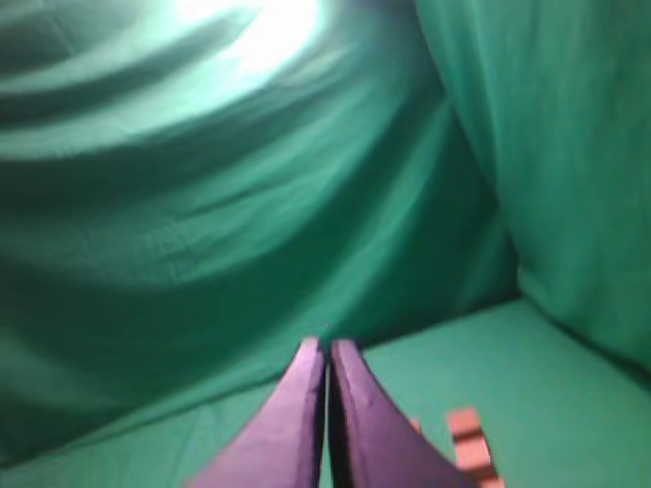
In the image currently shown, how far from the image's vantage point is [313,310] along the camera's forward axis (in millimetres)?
724

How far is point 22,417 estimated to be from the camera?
2.299 ft

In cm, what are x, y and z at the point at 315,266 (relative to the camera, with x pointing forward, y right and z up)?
(72.1, -1.7, -6.0)

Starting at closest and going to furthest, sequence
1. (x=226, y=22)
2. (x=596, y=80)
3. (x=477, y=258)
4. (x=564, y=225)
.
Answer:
(x=596, y=80)
(x=564, y=225)
(x=226, y=22)
(x=477, y=258)

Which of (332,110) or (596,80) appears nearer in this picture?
(596,80)

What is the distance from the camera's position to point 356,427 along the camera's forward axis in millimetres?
79

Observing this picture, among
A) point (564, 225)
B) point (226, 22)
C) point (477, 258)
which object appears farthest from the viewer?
point (477, 258)

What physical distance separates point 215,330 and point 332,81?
0.39m

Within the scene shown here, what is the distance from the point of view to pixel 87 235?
66.4 cm

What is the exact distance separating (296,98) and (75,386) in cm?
50.9

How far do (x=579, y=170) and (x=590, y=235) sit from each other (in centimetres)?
7.3

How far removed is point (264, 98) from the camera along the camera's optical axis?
64.1 centimetres

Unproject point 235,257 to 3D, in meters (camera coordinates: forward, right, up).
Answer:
(0.686, -0.127, -0.044)

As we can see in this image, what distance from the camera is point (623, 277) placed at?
470 millimetres

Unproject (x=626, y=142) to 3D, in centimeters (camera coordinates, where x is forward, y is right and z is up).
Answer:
(38.5, 22.8, 6.3)

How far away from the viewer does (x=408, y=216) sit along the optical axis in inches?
27.55

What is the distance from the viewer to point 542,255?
1.947 feet

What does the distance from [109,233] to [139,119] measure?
0.16 metres

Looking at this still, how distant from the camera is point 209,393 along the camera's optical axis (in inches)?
28.33

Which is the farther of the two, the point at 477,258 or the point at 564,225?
the point at 477,258

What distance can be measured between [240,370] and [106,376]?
189mm

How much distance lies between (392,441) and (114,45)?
2.156 ft
